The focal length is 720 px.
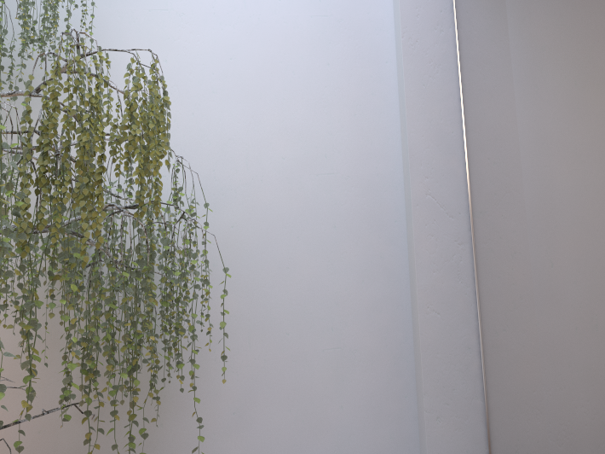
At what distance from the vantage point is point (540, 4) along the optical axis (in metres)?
2.42

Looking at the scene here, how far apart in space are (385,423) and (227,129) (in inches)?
65.0

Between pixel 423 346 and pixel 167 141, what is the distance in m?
1.50

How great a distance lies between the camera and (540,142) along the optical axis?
8.00ft

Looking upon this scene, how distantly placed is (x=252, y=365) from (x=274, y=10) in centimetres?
183

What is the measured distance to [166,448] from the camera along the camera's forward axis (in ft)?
11.1

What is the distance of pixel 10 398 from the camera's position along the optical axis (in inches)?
135

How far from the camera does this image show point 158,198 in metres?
2.86

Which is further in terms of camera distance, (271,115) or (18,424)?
(271,115)

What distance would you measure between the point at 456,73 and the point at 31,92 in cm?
194

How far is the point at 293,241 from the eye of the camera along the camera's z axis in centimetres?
361

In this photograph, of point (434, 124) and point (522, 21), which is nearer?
point (522, 21)

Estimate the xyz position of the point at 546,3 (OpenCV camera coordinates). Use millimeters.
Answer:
(810, -768, 2363)

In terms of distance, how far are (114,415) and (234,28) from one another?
204 cm

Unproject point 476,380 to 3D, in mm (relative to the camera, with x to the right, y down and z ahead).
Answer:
(816, 718, 3255)

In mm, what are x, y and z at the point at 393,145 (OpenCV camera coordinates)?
(461, -425, 3743)

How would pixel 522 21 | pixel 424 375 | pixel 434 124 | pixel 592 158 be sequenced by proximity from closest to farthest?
pixel 592 158 < pixel 522 21 < pixel 424 375 < pixel 434 124

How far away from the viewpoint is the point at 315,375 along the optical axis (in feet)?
11.3

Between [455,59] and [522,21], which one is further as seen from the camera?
[455,59]

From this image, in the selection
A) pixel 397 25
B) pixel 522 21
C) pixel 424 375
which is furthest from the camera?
pixel 397 25

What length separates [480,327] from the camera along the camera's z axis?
3.31 m

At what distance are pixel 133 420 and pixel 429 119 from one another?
1.90m

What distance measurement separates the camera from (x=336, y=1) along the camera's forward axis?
12.9ft
